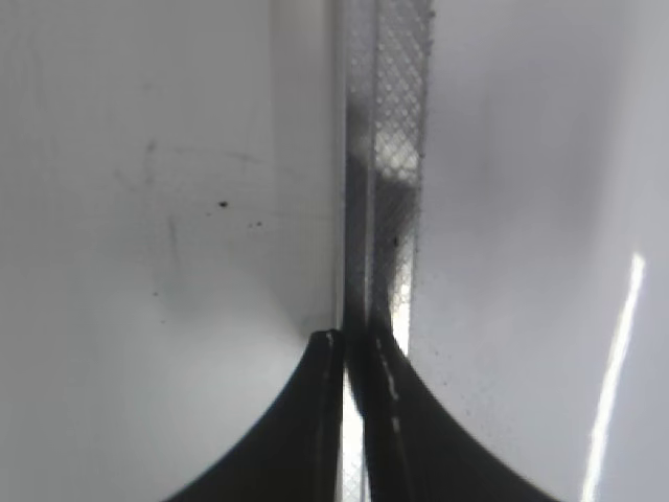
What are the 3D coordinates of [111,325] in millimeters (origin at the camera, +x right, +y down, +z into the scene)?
(-49, 20, 114)

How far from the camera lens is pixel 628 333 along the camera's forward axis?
11.8cm

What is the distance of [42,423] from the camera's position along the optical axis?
0.12m

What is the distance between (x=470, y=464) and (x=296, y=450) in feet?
0.08

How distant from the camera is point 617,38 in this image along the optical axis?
0.315ft

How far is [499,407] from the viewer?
12.3cm

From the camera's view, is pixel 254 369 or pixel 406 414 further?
pixel 254 369

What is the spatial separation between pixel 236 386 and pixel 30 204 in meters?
0.06

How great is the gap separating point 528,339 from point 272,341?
5.8cm

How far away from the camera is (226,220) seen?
10.6cm

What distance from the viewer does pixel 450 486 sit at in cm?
6.4

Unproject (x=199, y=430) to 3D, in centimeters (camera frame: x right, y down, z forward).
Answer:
(-3.3, 4.7, 12.5)

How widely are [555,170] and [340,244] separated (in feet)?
0.15

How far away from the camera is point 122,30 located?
0.301 feet

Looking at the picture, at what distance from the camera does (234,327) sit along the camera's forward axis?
116mm

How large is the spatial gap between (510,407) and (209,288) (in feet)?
0.25

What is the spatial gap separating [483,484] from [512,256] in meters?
0.06

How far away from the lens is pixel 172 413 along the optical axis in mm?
122

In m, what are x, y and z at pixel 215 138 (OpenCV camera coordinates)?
(-0.023, -0.019, 0.100)

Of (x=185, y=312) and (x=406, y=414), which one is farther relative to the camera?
(x=185, y=312)
